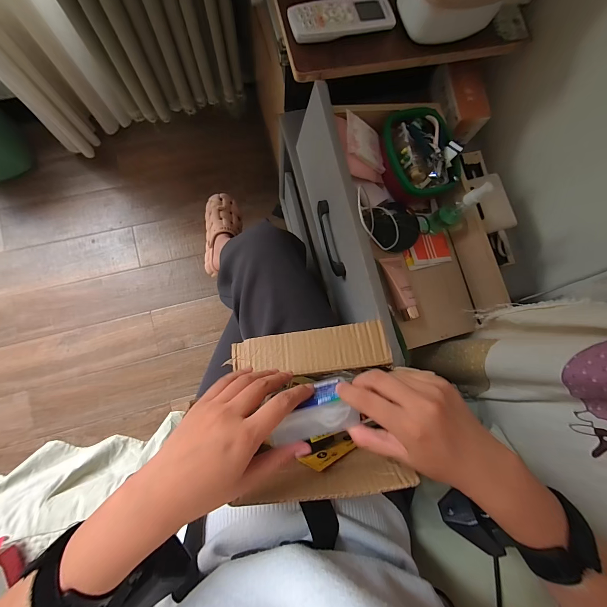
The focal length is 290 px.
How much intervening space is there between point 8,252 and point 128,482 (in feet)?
3.76

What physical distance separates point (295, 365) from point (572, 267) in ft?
1.78

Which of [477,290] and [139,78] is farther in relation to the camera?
[139,78]

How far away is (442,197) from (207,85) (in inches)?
29.01

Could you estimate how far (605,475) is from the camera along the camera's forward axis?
0.997 feet

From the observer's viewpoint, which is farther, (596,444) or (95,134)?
(95,134)

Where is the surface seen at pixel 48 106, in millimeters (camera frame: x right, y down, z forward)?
(-721, -557, 811)

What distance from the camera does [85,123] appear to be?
3.010ft

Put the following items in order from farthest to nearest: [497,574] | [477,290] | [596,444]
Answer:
[477,290] → [497,574] → [596,444]

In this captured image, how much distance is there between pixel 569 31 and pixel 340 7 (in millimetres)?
364

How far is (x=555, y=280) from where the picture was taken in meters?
0.55

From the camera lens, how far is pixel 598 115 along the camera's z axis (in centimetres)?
43.3

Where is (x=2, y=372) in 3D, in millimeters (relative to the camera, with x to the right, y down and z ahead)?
(-928, 214, 885)

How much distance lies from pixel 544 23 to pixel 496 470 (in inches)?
27.20

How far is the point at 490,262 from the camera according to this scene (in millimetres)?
503

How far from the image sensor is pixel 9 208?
0.94m

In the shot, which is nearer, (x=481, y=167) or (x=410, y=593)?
(x=410, y=593)

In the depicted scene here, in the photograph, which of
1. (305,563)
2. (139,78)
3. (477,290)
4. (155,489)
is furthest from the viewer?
(139,78)

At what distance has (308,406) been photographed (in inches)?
9.61

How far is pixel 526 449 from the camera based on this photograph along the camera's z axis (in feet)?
1.30

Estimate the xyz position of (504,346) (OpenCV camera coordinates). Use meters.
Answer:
(0.281, 0.060, 0.402)

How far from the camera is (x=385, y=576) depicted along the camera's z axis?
24.7 centimetres

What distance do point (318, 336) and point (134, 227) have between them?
938 mm
